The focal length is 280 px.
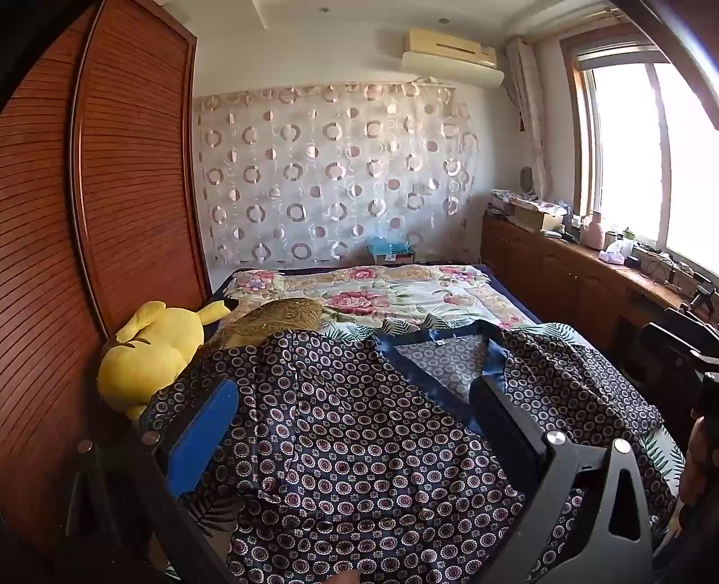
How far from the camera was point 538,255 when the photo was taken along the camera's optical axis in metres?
1.512

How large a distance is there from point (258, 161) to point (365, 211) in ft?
3.008

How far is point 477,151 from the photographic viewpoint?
1886 mm

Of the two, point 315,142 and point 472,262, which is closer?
point 315,142

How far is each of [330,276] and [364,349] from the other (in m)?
1.055

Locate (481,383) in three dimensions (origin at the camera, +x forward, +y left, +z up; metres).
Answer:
(0.095, -0.050, -0.031)

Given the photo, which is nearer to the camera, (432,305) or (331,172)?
(432,305)

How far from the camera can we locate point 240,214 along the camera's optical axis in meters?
1.973

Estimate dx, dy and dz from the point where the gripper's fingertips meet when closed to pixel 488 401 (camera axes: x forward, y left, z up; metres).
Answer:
(-0.043, -0.050, -0.001)

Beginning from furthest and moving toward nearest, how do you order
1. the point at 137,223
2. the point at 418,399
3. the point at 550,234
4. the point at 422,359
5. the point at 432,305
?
the point at 550,234 → the point at 432,305 → the point at 137,223 → the point at 422,359 → the point at 418,399

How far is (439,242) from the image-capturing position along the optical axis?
218.3cm

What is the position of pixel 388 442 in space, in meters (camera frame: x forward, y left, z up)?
(0.286, -0.041, -0.159)

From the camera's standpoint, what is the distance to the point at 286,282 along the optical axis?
1388 millimetres

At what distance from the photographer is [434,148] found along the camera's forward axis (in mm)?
1860

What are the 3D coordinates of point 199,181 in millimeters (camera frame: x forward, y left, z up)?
(1819, 1215, 962)

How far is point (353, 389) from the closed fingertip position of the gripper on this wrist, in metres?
0.236

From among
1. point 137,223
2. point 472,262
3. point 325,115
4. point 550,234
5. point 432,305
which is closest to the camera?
point 137,223

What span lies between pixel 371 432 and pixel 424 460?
0.071 m

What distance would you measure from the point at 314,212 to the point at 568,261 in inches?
70.45

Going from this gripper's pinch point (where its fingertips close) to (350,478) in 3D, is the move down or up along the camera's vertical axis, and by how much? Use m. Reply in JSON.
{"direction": "down", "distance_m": 0.143}

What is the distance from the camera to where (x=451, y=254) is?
7.317ft

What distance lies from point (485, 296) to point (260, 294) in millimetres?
1065

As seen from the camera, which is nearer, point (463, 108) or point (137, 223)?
point (137, 223)

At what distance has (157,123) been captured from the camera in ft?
2.279

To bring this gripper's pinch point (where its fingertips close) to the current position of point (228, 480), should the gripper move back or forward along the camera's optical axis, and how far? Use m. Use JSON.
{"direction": "forward", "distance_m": 0.057}

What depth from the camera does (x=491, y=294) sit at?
1237mm

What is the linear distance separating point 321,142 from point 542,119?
5.877 ft
